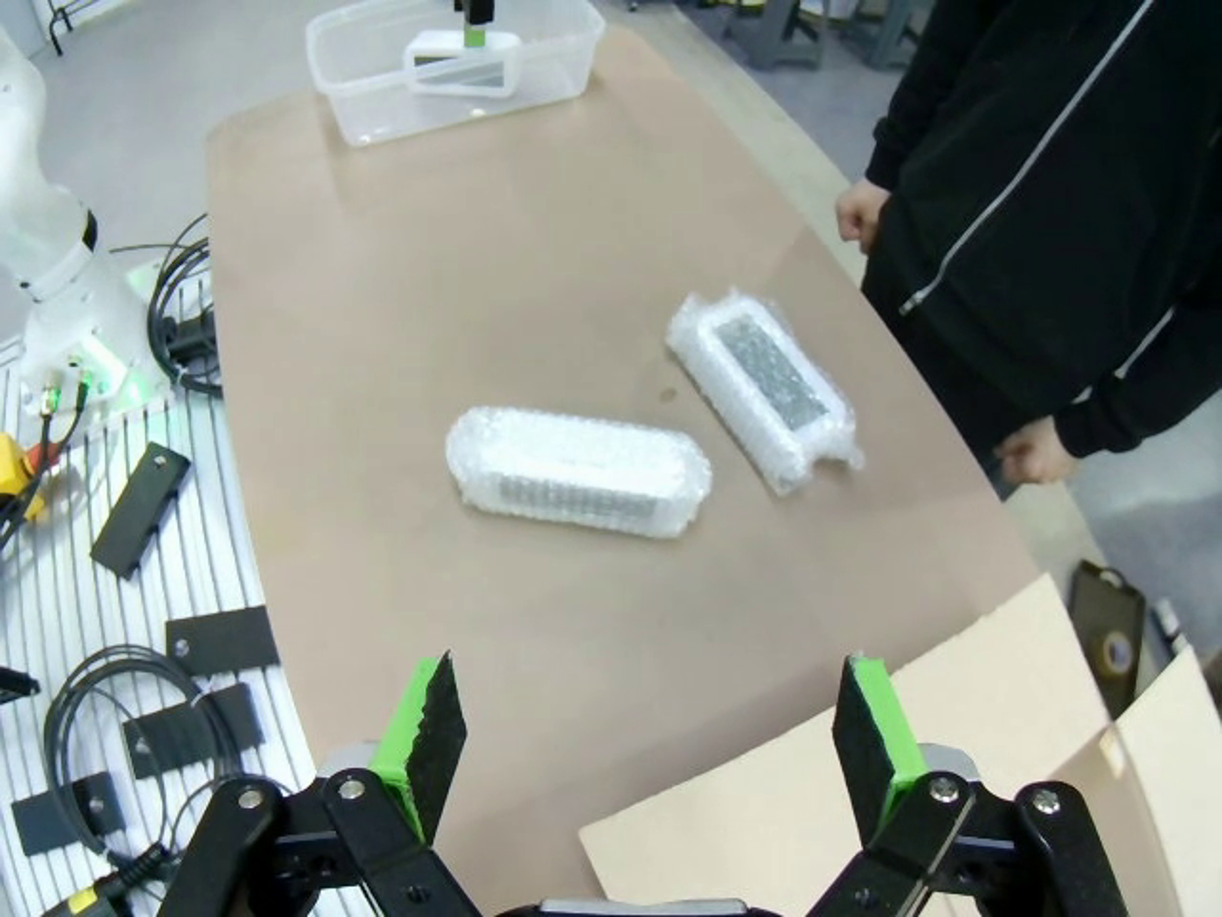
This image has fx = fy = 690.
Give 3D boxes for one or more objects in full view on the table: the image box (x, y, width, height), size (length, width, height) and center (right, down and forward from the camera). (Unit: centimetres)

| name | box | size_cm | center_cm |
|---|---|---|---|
| bubble wrapped package | [447, 407, 265, 132] | [17.5, 5.7, 7.9] | [-2.4, 1.6, 48.8] |
| bubble wrapped package | [666, 292, 195, 203] | [17.6, 8.2, 5.0] | [12.1, -5.2, 55.2] |

